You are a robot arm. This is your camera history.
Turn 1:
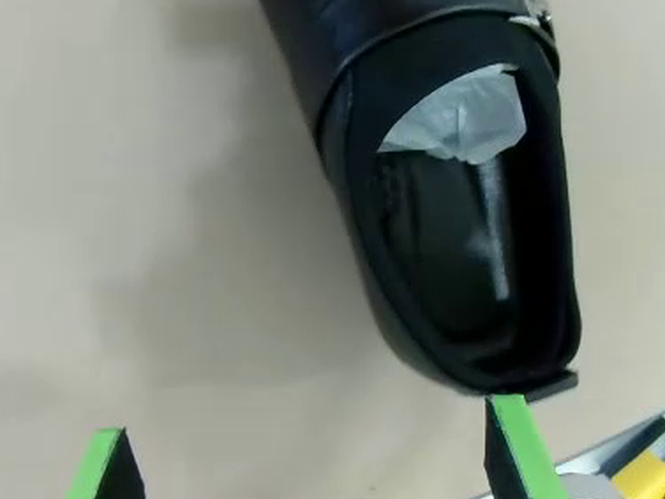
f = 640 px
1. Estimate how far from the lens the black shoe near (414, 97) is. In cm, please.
I'd say 16.1 centimetres.
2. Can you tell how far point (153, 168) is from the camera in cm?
Maybe 24.6 centimetres.
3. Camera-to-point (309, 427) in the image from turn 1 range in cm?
Looks like 28.7 centimetres.
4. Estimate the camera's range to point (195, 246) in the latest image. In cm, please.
Close to 25.7 centimetres.
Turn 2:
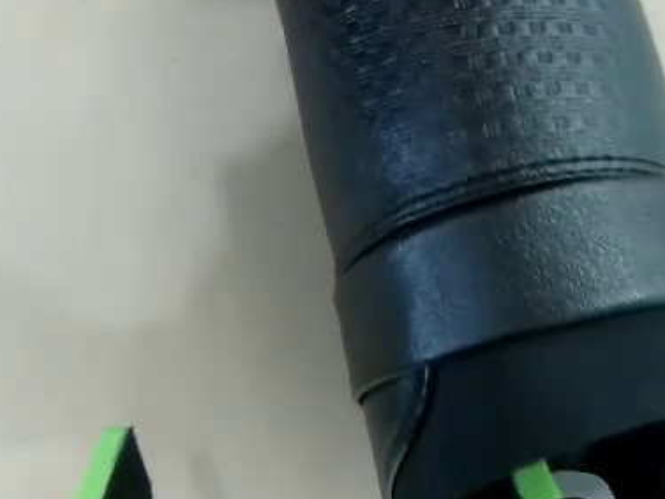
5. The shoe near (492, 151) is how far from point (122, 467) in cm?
Straight line: 9.4 centimetres.
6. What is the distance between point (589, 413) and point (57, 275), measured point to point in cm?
Roughly 14.8 centimetres in a straight line.
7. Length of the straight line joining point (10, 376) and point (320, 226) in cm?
About 11.2 centimetres, straight-line.
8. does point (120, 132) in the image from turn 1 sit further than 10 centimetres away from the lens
yes
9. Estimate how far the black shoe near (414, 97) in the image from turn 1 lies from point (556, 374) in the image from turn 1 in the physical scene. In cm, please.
~9.5 centimetres
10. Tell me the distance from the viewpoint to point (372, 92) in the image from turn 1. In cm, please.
16.5 centimetres or so.
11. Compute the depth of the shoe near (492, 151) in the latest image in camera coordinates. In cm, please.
The shoe near (492, 151) in the latest image sits about 9.8 centimetres away.
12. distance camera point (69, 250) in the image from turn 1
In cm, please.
It's roughly 24.8 centimetres from the lens.
